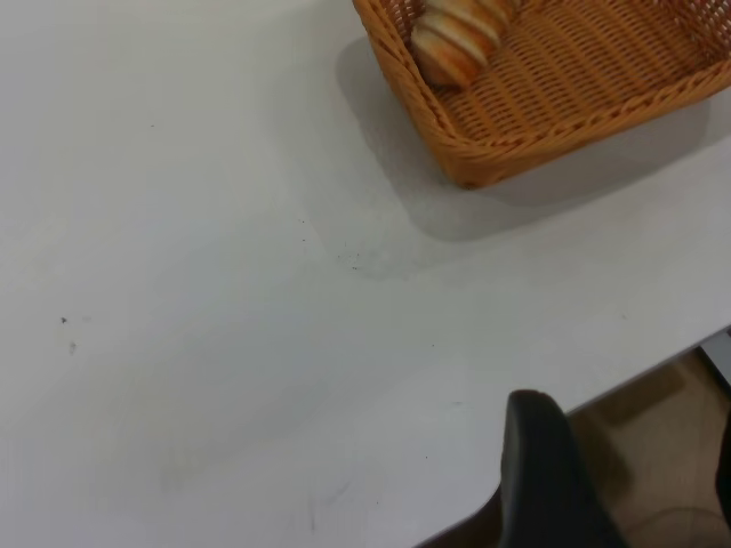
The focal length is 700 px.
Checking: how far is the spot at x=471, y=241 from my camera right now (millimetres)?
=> 477
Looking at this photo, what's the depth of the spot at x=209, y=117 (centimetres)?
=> 52.6
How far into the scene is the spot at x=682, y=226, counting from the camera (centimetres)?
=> 48.2
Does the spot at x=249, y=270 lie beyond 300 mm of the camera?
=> Yes.
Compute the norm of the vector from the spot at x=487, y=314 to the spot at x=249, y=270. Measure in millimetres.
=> 159
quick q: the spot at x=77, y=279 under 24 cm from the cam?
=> No.
